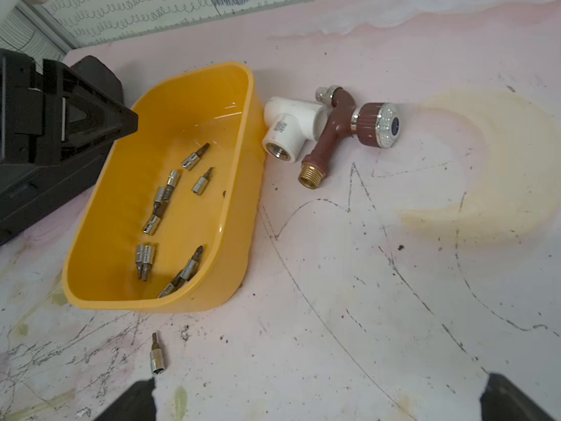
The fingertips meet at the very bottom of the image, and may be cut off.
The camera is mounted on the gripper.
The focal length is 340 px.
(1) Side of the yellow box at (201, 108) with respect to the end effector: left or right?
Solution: left
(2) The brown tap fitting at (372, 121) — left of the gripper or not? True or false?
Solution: False.
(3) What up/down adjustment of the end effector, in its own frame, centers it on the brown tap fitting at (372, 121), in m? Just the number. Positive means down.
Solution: -0.009
